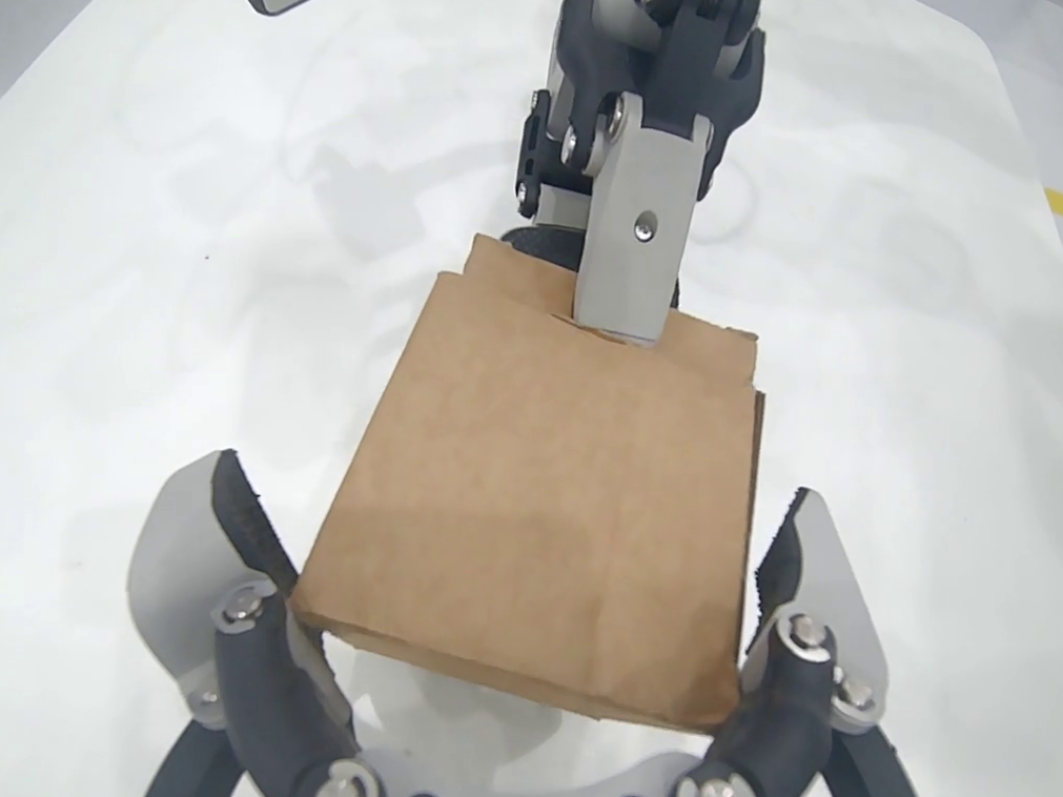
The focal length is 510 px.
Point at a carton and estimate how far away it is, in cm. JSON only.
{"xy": [544, 493], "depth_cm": 10.1}
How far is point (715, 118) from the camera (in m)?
0.114
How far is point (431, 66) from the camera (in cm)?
25.3
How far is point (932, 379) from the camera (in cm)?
23.9
